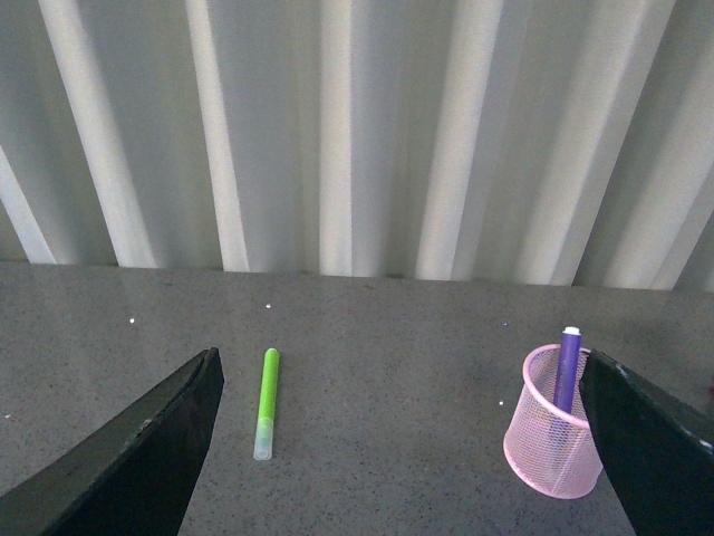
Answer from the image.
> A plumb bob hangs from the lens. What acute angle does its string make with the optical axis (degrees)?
60 deg
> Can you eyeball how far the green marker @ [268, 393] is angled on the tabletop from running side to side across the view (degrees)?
85 deg
